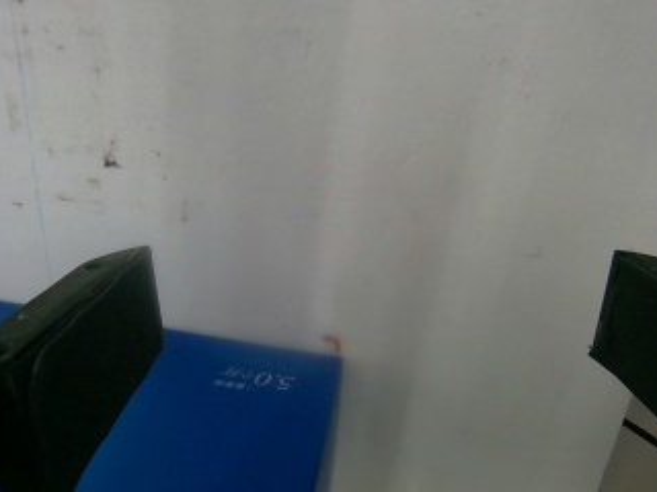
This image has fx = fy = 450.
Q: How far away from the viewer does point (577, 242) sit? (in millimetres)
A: Around 191 mm.
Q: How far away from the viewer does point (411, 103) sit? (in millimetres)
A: Around 183 mm.
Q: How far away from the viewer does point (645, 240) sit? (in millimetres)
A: Around 187 mm.
